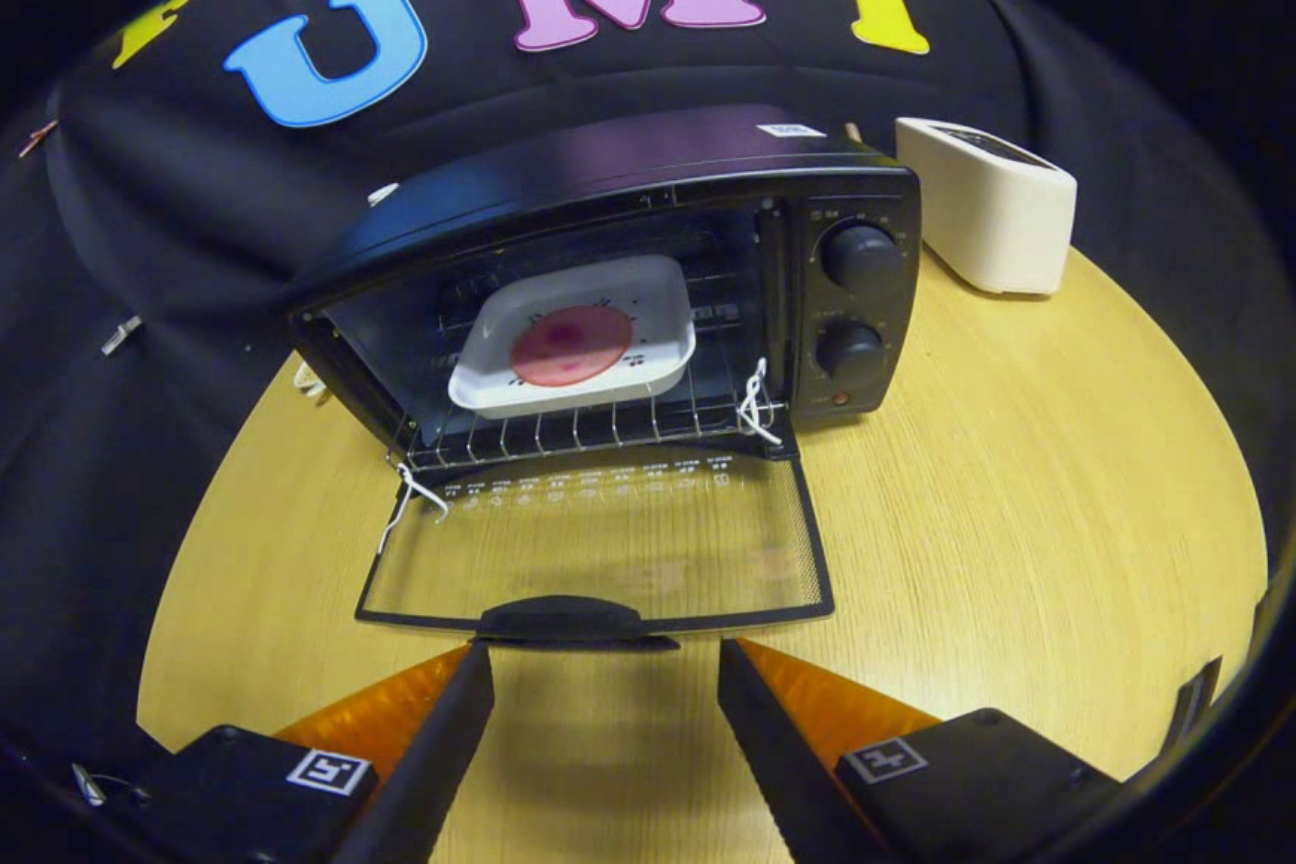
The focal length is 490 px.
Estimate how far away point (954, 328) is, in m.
0.323
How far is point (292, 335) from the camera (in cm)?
23.0
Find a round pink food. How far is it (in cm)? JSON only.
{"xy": [569, 344], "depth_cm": 30.4}
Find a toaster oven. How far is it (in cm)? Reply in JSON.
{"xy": [593, 170], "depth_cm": 20.4}
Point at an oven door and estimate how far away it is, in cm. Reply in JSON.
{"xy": [601, 547], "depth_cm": 29.2}
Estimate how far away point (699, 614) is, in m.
0.248
